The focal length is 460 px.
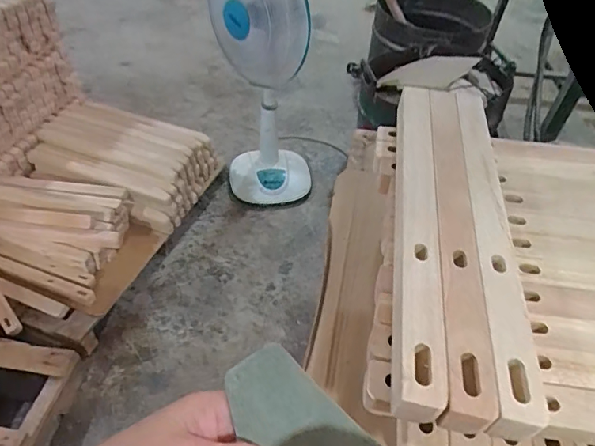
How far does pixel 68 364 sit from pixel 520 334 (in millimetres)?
1238

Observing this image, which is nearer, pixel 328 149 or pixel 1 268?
pixel 1 268

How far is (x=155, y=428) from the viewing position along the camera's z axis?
0.693ft

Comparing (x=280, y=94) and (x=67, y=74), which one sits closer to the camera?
(x=67, y=74)

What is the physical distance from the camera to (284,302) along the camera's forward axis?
5.013 ft

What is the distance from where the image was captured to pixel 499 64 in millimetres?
1749

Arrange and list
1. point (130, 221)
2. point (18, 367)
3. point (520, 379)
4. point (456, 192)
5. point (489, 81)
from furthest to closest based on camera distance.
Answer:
1. point (489, 81)
2. point (130, 221)
3. point (18, 367)
4. point (456, 192)
5. point (520, 379)

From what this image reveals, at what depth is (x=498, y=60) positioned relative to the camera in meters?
1.743

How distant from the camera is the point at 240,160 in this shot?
186.2 cm

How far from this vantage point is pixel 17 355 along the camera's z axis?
4.047 ft

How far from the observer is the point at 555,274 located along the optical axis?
1.466 ft

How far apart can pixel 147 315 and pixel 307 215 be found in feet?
2.212

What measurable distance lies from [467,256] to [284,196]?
56.71 inches

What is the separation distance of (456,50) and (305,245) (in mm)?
1130

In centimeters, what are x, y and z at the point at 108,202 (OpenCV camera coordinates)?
(-61.2, -6.8, 147.7)

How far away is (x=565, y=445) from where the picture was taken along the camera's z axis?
1.217 ft

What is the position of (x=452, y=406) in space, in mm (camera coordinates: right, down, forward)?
(107, 127, 316)

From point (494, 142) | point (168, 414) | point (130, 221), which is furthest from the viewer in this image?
point (130, 221)

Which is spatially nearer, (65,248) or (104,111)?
(65,248)

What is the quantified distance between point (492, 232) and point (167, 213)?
1.265m

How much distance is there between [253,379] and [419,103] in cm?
46.1

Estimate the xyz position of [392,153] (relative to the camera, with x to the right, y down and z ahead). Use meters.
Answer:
(0.117, -0.087, 0.567)

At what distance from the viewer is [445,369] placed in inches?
13.12
